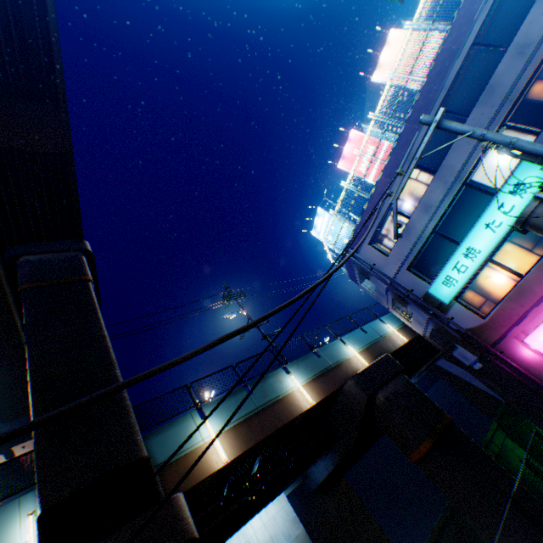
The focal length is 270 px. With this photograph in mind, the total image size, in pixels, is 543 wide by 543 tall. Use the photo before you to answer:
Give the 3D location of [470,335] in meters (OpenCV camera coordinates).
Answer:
(10.45, 3.37, 14.27)

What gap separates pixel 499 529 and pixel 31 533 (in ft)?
48.4

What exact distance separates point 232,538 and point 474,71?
27913mm

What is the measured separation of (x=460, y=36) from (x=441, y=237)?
31.4 feet

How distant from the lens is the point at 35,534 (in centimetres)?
797

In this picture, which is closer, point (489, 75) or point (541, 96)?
point (541, 96)

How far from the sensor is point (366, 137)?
17.5 m

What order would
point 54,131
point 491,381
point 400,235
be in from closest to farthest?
1. point 400,235
2. point 54,131
3. point 491,381

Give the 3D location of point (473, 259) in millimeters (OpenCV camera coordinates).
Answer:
(10324, -628, 13852)

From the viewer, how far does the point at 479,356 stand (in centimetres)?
1440

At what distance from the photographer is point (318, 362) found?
1620cm

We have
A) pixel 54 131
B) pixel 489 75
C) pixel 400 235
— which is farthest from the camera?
pixel 54 131

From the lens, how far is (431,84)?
46.5 feet

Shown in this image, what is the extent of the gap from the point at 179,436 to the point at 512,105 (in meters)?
20.2

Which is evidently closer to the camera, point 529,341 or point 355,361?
point 529,341

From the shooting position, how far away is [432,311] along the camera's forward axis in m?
15.9

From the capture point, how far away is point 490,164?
13.3 meters

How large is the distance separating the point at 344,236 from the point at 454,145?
9.13 meters

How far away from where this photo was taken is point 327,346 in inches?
689

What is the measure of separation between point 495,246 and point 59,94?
75.3 ft

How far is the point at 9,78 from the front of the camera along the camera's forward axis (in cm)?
1266

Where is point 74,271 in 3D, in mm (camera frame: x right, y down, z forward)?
(-11704, -25, 16109)
